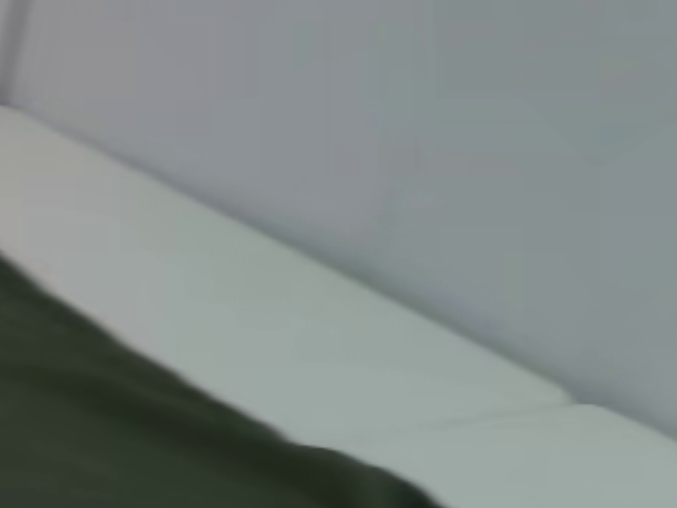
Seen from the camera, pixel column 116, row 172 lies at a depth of 1159 mm.
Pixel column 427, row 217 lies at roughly 1045 mm from the camera.
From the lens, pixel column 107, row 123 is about 1213 mm away.
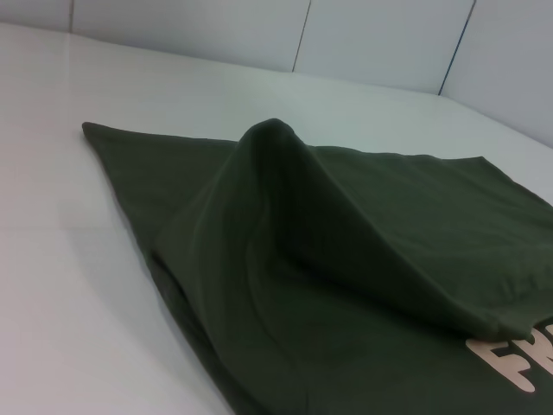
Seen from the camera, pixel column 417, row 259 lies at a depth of 411 mm.
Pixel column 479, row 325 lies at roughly 327 mm from the camera.
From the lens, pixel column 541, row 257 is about 482 mm away.
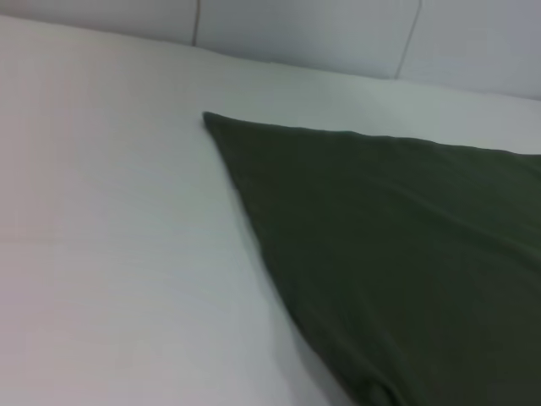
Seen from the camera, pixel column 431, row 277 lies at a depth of 394 mm.
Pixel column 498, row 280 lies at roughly 411 mm from the camera.
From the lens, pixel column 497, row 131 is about 818 mm away.
